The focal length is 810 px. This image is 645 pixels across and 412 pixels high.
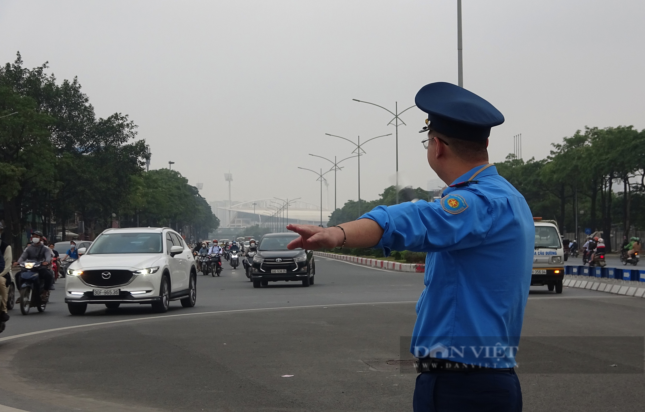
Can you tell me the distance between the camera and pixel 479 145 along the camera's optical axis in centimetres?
261

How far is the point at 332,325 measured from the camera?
42.5ft

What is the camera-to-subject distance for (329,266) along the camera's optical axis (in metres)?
45.6

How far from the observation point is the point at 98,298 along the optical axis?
15.2 m

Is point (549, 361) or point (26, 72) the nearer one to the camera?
point (549, 361)

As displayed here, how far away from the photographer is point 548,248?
20.4 metres

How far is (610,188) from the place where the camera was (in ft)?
207

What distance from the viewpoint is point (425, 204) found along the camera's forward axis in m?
2.27

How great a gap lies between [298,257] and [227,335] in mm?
13051

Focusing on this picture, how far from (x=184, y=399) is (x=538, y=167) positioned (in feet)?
244

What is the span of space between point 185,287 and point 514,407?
15.4m

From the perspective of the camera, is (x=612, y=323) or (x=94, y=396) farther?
(x=612, y=323)

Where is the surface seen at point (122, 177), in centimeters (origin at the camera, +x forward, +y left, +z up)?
(6406, 1581, 223)

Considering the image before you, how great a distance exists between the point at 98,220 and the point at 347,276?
52.1m

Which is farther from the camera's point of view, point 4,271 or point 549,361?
point 4,271

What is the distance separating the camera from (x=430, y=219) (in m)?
2.23

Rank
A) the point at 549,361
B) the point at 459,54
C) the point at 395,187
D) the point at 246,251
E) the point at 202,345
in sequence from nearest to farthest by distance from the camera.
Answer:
the point at 395,187, the point at 549,361, the point at 202,345, the point at 459,54, the point at 246,251

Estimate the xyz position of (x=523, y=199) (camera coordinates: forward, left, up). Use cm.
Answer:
(258, -64, 2)

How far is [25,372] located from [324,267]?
3628 centimetres

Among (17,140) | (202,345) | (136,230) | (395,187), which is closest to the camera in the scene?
(395,187)

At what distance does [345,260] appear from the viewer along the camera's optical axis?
198ft

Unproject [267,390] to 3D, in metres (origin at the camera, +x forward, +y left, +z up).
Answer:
(7.39, 0.50, -1.68)

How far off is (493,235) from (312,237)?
560mm
